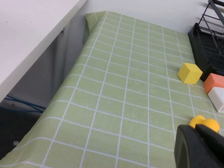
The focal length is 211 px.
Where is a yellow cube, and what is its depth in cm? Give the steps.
Location: (189, 73)
Edge pixels: (184, 83), (194, 64)
Size in the image = sqrt((194 - 184)**2 + (83 - 64)**2) = 21 px
Actual size ~ 5.1 cm
Distance from the camera = focal length * actual size / size in the image = 211 * 5.1 / 21 = 51.2 cm
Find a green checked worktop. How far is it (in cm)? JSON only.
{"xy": [129, 94], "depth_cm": 42.2}
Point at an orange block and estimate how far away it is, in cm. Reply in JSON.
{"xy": [214, 82], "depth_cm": 47.1}
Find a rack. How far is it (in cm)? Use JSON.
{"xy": [206, 42], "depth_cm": 67.5}
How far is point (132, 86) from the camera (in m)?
0.44
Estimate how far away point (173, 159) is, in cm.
32.9
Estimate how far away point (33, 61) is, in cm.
40.7
